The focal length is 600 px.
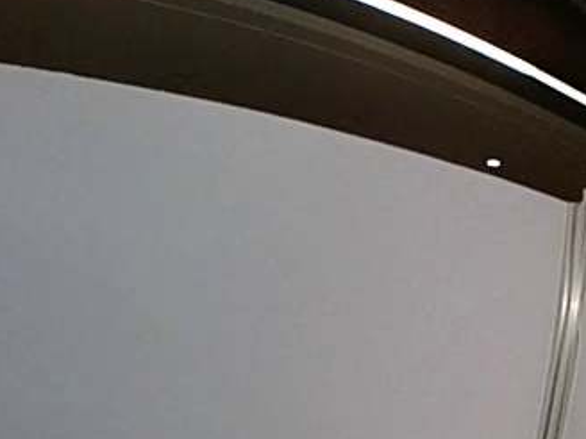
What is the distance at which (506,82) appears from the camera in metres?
3.56

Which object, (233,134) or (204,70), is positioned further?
(204,70)

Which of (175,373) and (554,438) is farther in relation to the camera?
(554,438)

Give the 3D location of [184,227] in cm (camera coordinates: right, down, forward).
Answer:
(-12.1, 0.8, 66.8)

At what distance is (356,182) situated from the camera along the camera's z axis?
78.0cm

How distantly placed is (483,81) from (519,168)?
823 mm

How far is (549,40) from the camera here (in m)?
3.19

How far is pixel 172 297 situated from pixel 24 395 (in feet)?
0.65

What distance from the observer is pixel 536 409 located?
960 mm

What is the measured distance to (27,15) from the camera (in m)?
2.46

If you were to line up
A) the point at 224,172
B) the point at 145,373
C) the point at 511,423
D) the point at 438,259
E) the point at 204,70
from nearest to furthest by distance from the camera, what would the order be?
1. the point at 145,373
2. the point at 224,172
3. the point at 438,259
4. the point at 511,423
5. the point at 204,70

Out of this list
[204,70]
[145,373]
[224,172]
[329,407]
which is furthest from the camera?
[204,70]

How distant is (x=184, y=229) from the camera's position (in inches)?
26.28

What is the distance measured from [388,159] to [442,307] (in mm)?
229

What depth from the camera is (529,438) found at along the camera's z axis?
954 millimetres

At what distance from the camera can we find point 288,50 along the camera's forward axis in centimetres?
309.6

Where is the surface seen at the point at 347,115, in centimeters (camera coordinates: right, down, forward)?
(30.3, -58.3, 332.1)

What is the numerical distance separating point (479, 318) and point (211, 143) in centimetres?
49.1

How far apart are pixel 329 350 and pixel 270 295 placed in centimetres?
11.3

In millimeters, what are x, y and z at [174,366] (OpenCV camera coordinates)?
(-135, 166, 657)

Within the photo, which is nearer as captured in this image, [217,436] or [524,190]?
[217,436]

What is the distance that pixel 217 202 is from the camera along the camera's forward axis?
27.02 inches

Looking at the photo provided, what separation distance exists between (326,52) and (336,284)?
2624mm
